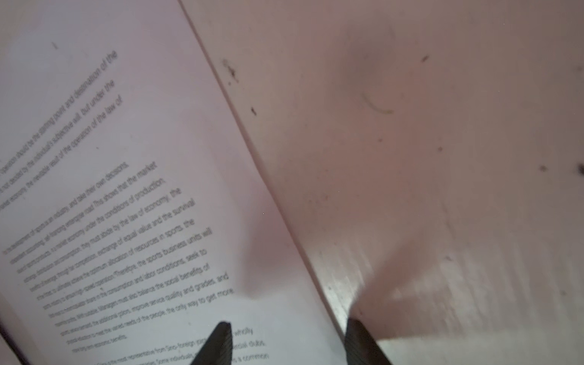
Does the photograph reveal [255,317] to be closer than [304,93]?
No

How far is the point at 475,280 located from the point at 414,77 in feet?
0.19

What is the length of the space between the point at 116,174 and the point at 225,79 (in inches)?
2.57

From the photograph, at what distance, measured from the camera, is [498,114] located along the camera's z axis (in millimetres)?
66

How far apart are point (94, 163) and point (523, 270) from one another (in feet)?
0.52

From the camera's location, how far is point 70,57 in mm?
99

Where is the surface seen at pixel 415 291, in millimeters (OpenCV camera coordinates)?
(40, 34, 83)

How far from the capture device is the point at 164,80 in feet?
0.29

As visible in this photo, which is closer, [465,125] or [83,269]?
[465,125]

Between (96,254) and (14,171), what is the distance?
0.06 meters

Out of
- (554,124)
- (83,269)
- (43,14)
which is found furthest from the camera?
(83,269)

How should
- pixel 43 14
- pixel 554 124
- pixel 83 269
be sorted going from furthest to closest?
pixel 83 269 > pixel 43 14 > pixel 554 124

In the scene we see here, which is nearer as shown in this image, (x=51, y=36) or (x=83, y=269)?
(x=51, y=36)

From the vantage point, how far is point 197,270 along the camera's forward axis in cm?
10.9

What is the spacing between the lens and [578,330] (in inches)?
2.86

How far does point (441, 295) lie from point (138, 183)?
120 millimetres

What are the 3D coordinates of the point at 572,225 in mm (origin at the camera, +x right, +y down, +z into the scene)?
(72, 11, 67)

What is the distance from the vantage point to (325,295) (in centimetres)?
9.4

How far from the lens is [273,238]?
0.09 metres

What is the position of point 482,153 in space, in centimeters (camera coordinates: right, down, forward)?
(5.0, -0.7, 6.8)

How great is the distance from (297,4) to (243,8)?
0.054 ft

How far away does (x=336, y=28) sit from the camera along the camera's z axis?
0.07 m

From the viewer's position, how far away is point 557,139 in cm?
6.3
